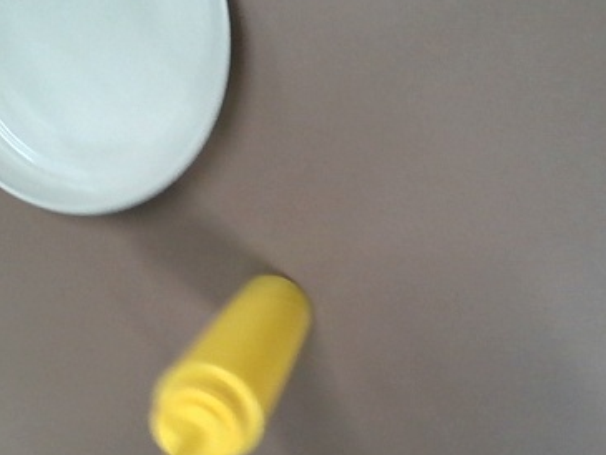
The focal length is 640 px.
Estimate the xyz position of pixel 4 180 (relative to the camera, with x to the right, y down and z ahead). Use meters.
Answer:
(-0.187, -0.030, 0.396)

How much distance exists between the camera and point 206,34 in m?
0.363

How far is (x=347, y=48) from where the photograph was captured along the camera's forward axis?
36.0cm

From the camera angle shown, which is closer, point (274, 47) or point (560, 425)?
point (274, 47)

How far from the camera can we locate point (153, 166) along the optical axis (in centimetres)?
38.9

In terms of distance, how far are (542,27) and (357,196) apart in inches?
5.02

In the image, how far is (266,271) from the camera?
1.316 feet

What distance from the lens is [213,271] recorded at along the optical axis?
40.8cm

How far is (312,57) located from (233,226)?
4.32 inches

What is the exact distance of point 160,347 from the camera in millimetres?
429

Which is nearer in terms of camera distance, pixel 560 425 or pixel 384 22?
pixel 384 22

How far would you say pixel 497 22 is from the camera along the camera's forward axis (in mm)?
344

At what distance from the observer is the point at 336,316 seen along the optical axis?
399 mm

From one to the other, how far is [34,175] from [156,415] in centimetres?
19.9

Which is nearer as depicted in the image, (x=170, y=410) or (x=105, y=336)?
(x=170, y=410)

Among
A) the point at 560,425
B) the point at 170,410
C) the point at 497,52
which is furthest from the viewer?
the point at 560,425

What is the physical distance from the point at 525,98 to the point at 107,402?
0.338m

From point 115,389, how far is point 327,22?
0.928 feet

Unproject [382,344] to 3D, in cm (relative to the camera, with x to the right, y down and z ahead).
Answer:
(4.9, 7.3, 39.8)

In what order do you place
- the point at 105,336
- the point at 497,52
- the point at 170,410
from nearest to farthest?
the point at 170,410 → the point at 497,52 → the point at 105,336

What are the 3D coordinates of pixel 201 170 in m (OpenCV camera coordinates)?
(-0.062, -0.034, 0.393)

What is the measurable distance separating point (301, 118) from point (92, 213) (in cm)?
15.1

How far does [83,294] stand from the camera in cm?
43.0
